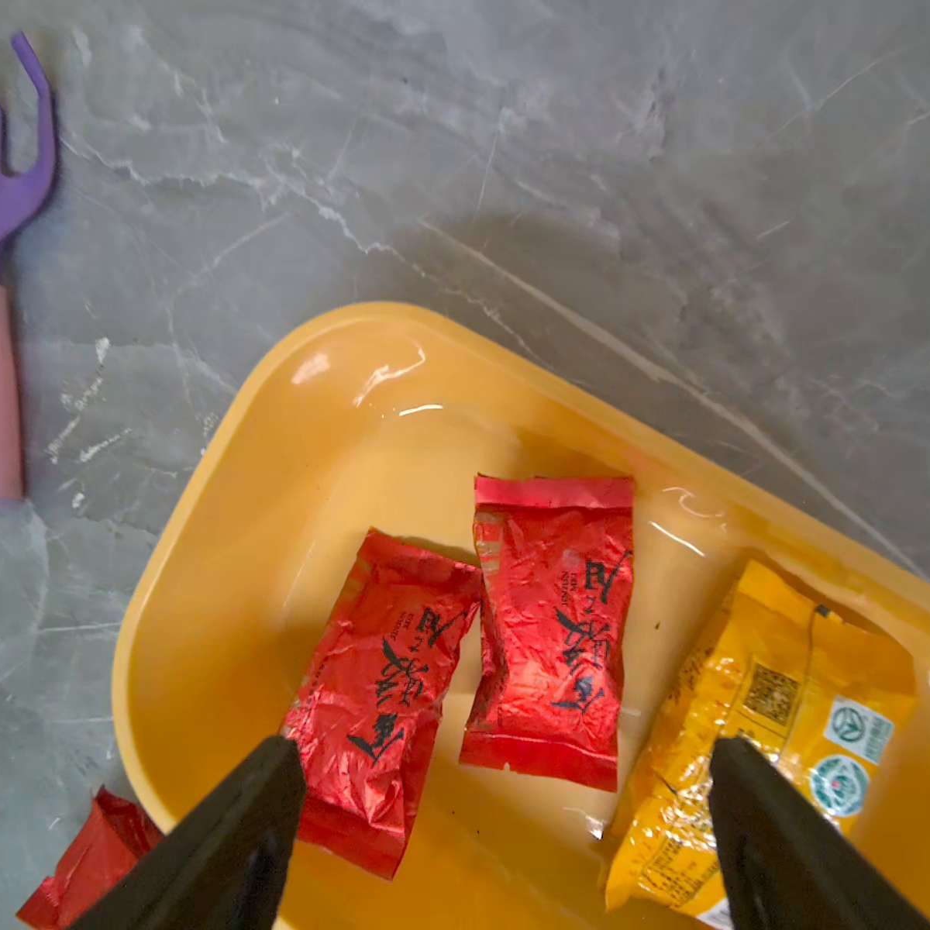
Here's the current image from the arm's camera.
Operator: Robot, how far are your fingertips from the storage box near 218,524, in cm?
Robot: 12.5cm
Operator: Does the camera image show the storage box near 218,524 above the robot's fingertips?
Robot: yes
